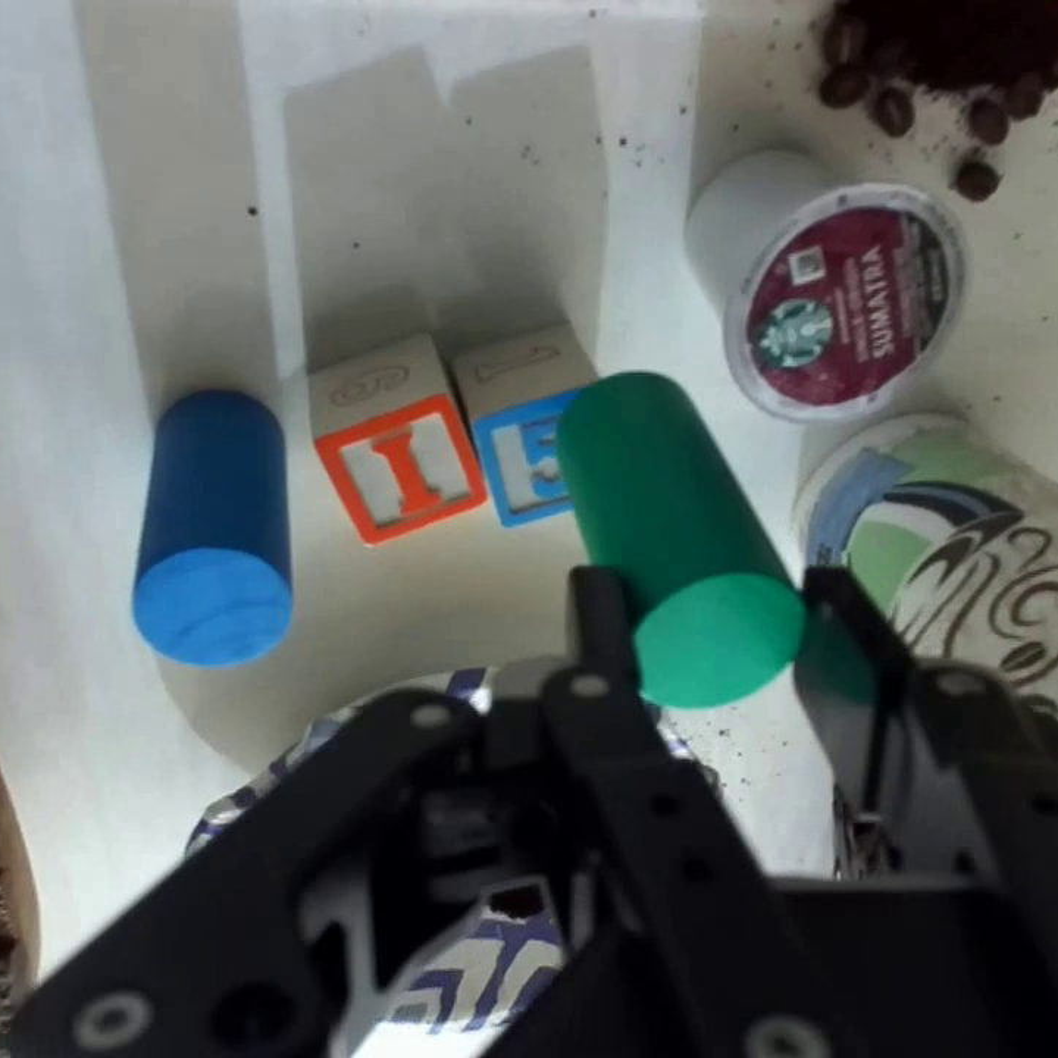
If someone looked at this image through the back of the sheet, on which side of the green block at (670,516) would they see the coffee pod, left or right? left
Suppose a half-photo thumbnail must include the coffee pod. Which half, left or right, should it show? right
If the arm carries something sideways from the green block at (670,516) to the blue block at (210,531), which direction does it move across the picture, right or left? left
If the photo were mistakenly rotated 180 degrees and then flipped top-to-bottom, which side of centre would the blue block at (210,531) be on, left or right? right
